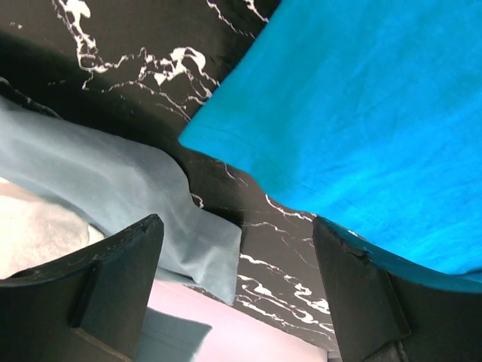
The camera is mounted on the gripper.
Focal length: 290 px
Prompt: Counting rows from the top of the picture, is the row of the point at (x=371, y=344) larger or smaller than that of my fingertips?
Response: The row number is larger for the point at (x=371, y=344).

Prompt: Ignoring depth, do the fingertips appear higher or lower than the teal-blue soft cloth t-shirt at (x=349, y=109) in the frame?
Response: In the frame, the fingertips appear lower than the teal-blue soft cloth t-shirt at (x=349, y=109).

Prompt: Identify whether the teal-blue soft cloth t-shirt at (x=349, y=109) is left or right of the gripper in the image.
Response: That's right.

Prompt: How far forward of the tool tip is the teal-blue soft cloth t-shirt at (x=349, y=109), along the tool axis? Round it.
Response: Roughly 4 centimeters ahead of the tips.

